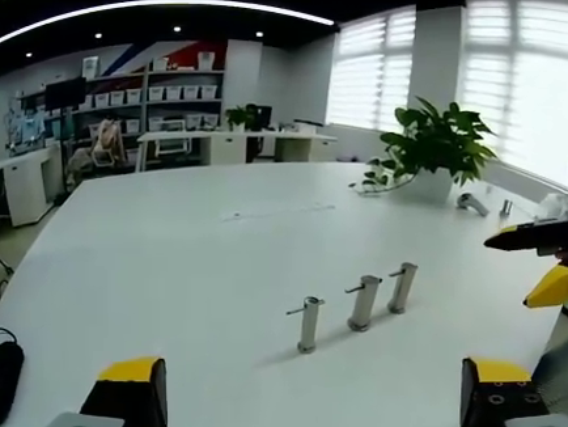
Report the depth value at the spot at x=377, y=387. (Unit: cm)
20.8 cm
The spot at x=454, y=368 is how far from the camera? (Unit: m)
0.219 m
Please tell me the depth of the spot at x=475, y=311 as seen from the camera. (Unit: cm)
31.1 cm
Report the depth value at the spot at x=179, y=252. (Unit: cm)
43.4 cm
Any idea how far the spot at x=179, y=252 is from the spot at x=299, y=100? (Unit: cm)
525.1 cm
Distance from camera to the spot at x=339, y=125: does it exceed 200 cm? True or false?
true
